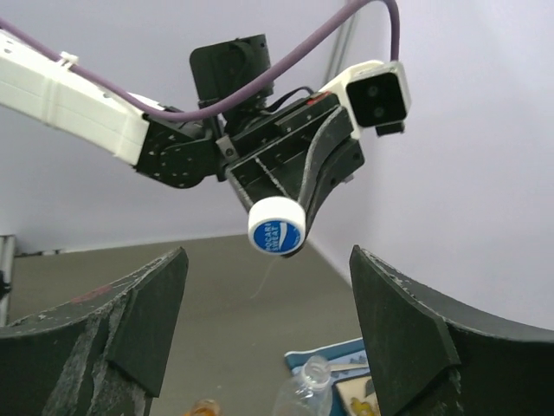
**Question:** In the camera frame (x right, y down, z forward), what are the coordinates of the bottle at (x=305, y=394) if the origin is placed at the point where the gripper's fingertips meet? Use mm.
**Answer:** (35, 182, 222)

